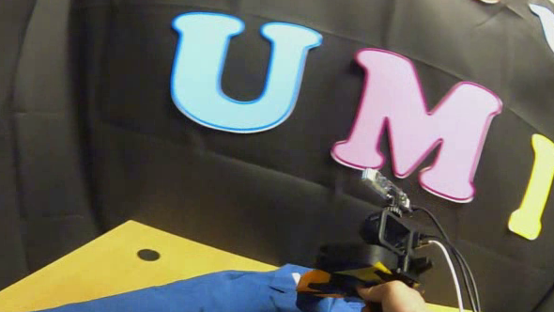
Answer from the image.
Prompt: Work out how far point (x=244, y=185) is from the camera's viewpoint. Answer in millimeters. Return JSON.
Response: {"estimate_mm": 712}

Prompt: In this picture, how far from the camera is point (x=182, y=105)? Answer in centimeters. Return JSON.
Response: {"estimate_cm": 68.3}

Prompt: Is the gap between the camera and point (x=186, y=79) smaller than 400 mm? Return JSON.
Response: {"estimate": false}

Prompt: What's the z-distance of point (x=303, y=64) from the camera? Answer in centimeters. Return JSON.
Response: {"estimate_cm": 65.6}

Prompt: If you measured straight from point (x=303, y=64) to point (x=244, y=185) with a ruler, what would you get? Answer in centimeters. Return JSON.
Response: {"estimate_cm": 35.2}

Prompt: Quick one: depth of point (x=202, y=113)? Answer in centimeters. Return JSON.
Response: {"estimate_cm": 68.0}

